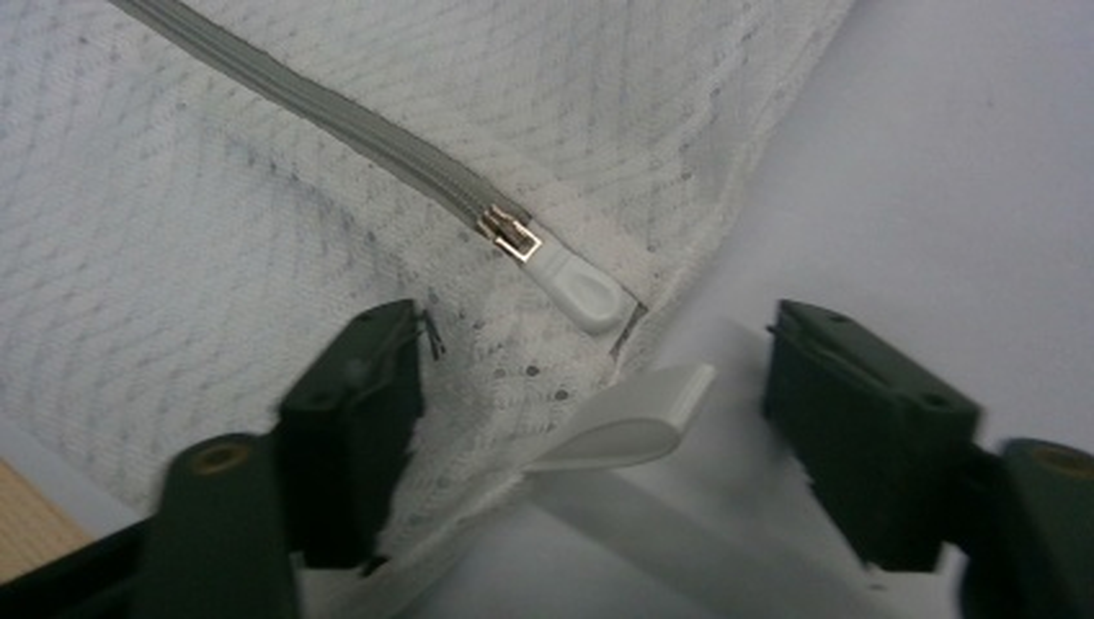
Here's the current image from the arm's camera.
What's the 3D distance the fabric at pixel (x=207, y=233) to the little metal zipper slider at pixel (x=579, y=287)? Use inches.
2.9 inches
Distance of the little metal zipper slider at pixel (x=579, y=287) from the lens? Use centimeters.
9.5 centimeters
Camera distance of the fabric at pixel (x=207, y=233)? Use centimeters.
10.9 centimeters
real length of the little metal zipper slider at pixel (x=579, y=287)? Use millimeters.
30 millimeters
